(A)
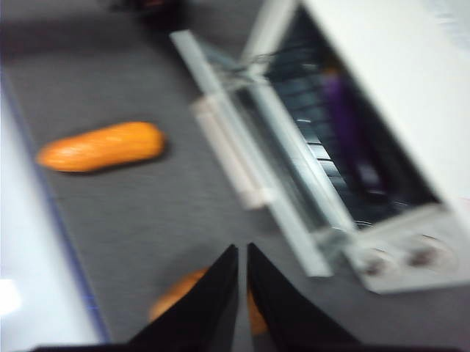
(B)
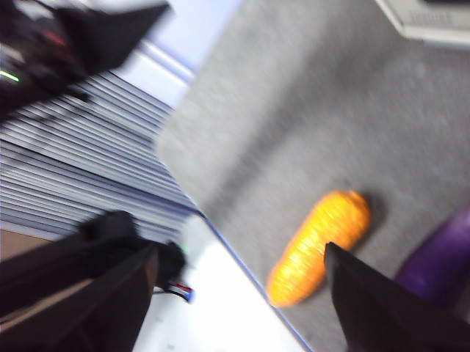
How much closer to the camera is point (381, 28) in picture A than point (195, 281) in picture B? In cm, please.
10.7
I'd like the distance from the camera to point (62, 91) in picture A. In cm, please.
44.0
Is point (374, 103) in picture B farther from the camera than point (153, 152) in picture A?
Nope.
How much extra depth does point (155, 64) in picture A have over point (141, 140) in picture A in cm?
9.0
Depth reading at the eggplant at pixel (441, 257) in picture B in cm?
24.7
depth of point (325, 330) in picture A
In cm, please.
6.9
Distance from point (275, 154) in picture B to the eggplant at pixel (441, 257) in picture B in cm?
24.1
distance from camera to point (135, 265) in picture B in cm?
10.2
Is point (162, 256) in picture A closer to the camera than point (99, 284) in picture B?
Nope.
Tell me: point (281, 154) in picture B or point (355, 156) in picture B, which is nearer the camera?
point (355, 156) in picture B
